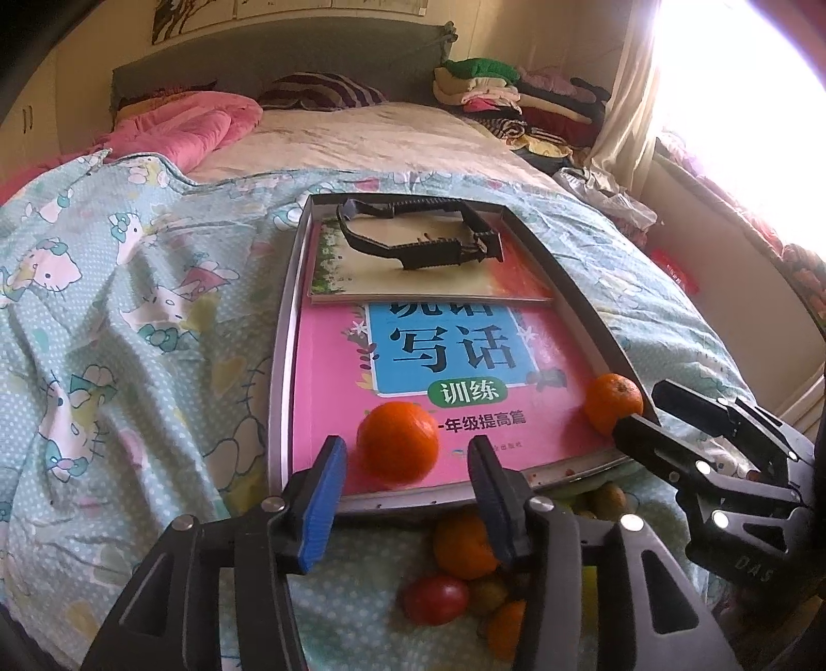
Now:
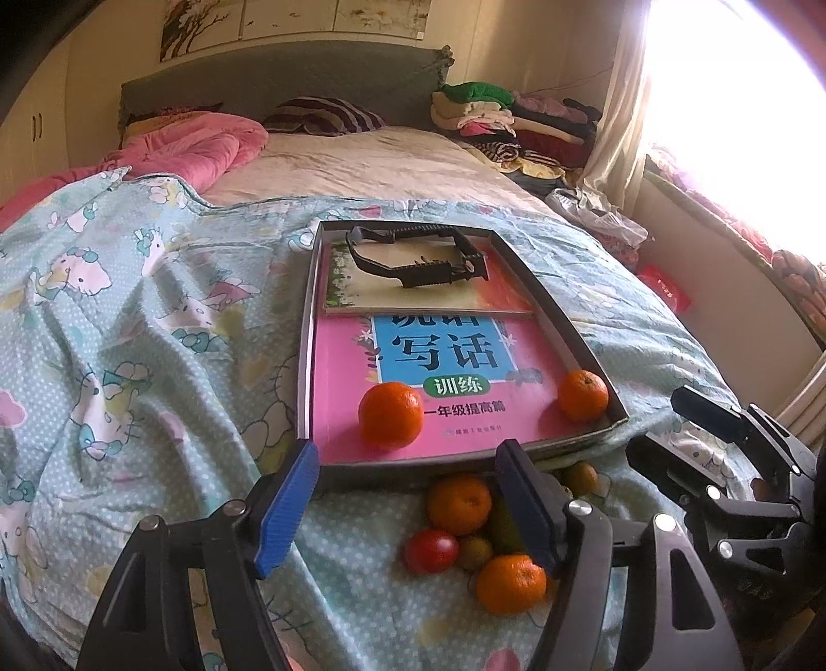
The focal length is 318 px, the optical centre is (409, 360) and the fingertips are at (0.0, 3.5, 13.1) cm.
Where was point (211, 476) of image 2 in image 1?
[174, 512]
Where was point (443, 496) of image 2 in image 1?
[452, 536]
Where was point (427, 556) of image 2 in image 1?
[431, 605]
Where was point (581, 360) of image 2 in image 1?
[609, 359]
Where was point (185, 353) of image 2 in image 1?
[146, 356]
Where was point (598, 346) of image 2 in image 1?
[625, 342]
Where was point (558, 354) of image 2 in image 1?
[583, 352]
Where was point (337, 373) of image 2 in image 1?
[323, 377]
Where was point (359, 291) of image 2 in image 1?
[351, 274]
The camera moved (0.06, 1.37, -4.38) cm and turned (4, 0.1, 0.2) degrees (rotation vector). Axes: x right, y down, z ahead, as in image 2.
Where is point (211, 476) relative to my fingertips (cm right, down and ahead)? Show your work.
Match in image 1: (174, 512)
Lens distortion: too large to triangulate
Depth by eye: about 14.5 cm
Right of the camera: about -11.2 cm
Down from the camera: about 6.5 cm
Offset = (right, down, depth) - fingertips = (-11.2, 6.5, 14.5) - (0.0, 3.5, 13.1) = (-11.2, 3.0, 1.4) cm
Between the fingers? no
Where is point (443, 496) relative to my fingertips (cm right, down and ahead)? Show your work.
Match in image 1: (452, 536)
Lens distortion: too large to triangulate
Depth by eye: about 16.8 cm
Right of the camera: about 1.9 cm
Down from the camera: about 7.7 cm
Offset = (right, down, depth) - fingertips = (1.9, 7.7, 16.8) - (0.0, 3.5, 13.1) = (1.9, 4.2, 3.7) cm
Between the fingers? no
